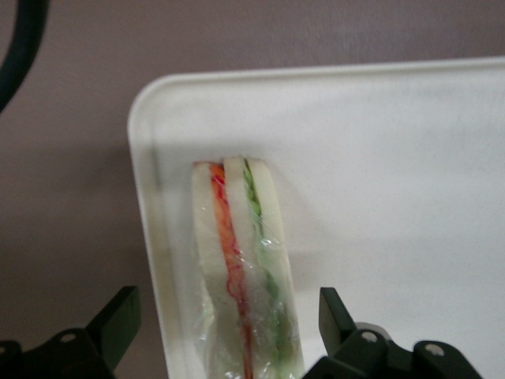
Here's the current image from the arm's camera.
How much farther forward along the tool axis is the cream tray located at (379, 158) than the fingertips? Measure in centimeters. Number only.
4.8
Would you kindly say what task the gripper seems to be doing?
Picking up or placing a sandwich
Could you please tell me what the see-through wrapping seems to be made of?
Thin clear plastic
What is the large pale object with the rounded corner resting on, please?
A brownish-grey surface
